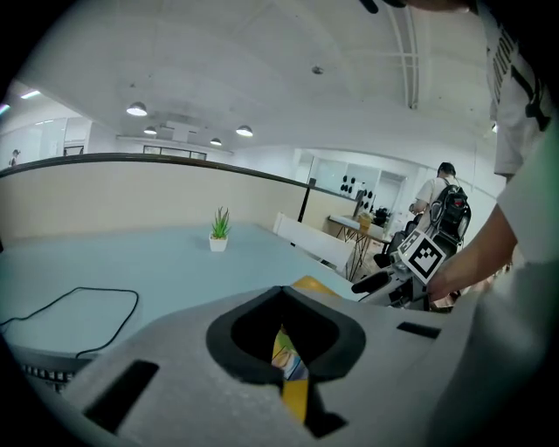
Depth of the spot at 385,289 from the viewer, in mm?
189mm.

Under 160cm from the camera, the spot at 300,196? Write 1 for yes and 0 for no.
1

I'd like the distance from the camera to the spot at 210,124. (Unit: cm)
It's 469.1cm away.

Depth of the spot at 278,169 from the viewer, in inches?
Close to 180.8in.

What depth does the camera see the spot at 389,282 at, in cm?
The spot at 389,282 sits about 19.4cm away.

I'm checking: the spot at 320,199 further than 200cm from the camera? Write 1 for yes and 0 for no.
0

